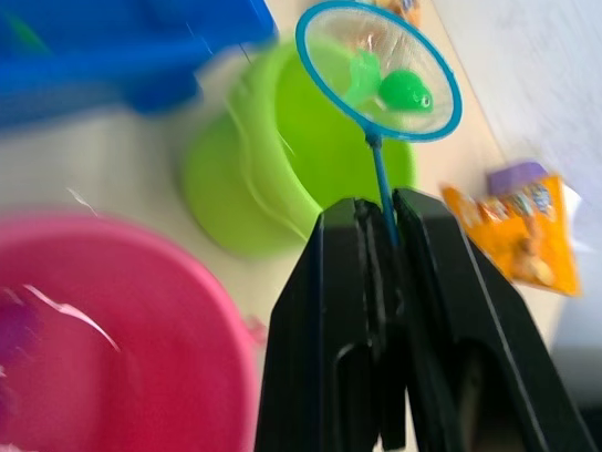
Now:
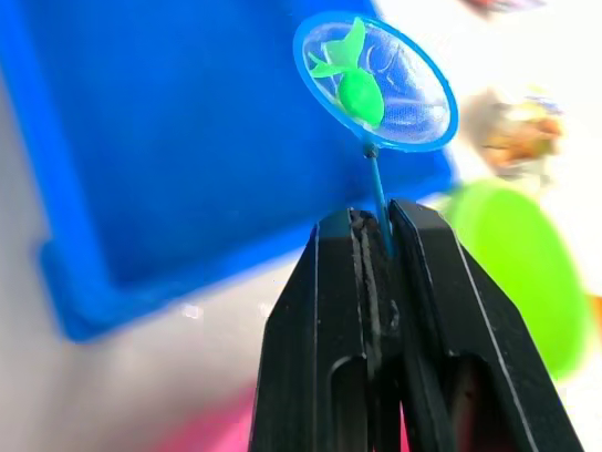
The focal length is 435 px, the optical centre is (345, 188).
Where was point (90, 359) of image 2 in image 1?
out of view
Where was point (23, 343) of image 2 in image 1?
out of view
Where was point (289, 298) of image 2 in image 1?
on the gripper
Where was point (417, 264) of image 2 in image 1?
on the gripper
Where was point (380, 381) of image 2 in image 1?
on the gripper
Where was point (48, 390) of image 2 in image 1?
out of view
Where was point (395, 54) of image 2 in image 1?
moved
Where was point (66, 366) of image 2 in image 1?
out of view
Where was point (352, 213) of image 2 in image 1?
on the gripper
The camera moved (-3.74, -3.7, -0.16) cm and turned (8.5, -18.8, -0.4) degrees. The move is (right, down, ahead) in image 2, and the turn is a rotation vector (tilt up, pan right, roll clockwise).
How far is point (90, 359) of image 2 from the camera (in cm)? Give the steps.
Same point in image 1: out of view, so can't triangulate
Depth: about 18.1 cm
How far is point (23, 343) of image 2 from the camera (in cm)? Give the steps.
Same point in image 1: out of view, so can't triangulate
Depth: about 17.1 cm
